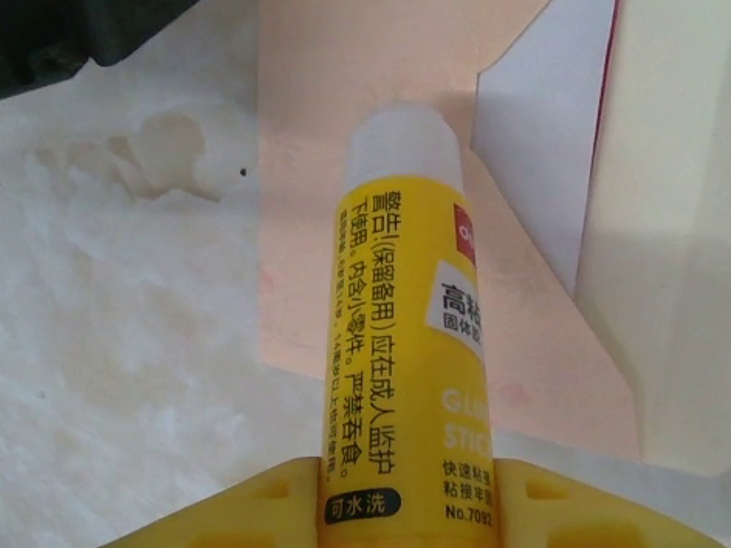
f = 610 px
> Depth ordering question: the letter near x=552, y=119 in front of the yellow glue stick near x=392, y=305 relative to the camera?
no
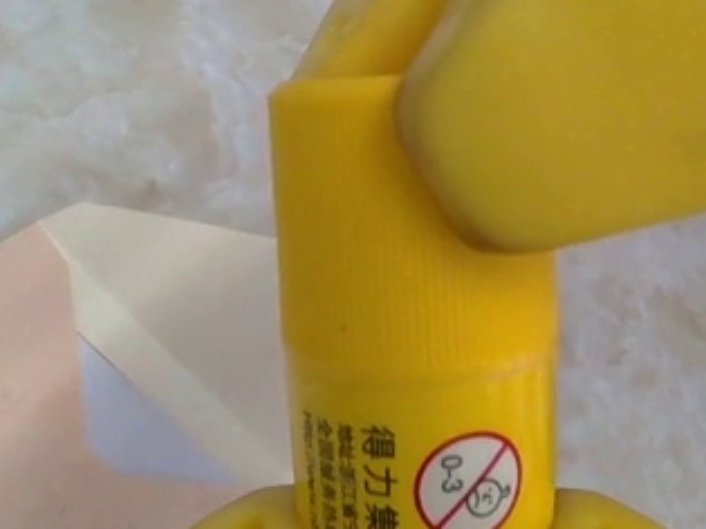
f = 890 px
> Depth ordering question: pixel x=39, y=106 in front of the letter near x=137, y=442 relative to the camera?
no
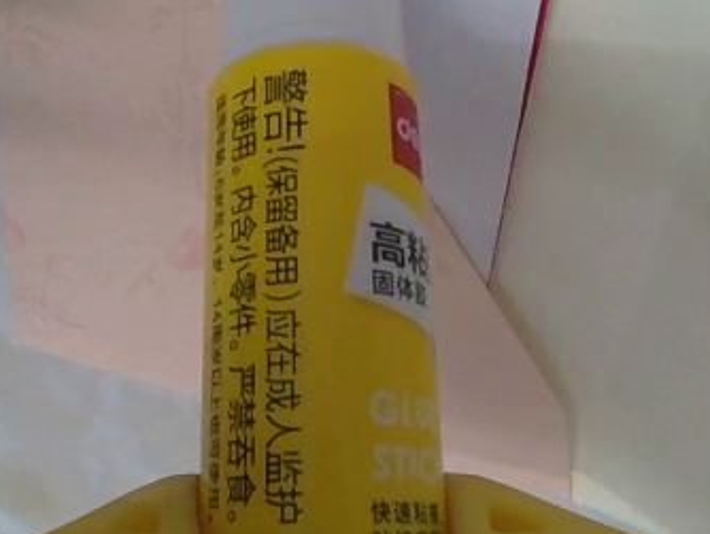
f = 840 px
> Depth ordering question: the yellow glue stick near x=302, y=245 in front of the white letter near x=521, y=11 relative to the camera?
yes
